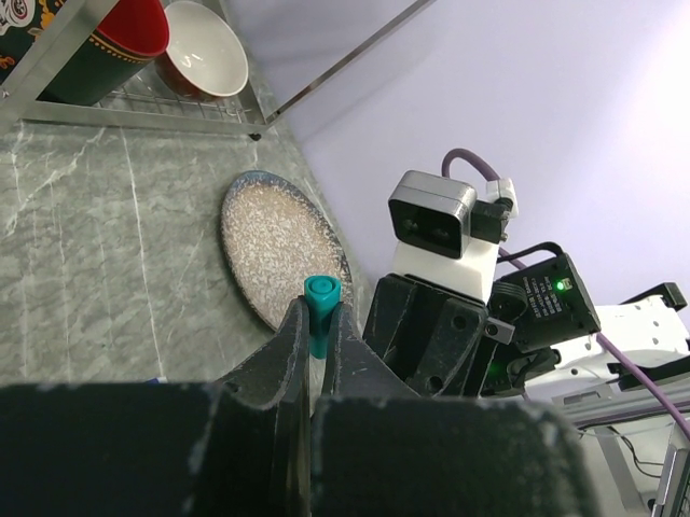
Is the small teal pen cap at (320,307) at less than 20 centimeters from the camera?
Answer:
Yes
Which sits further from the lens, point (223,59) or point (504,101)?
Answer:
point (504,101)
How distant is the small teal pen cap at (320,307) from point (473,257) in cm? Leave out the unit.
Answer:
12.8
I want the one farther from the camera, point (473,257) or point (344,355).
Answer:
point (473,257)
